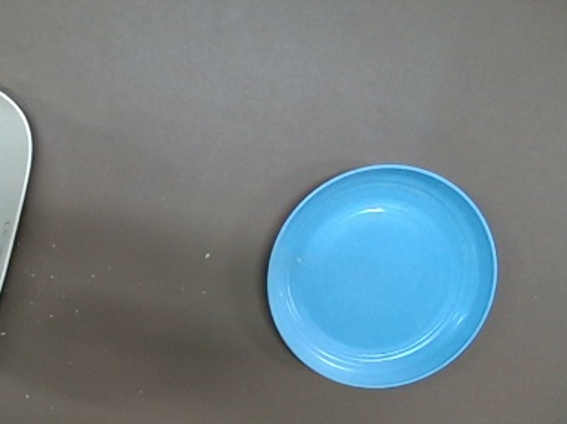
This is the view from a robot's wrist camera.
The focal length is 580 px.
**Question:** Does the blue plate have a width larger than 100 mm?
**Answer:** yes

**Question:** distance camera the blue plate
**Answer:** 516 mm

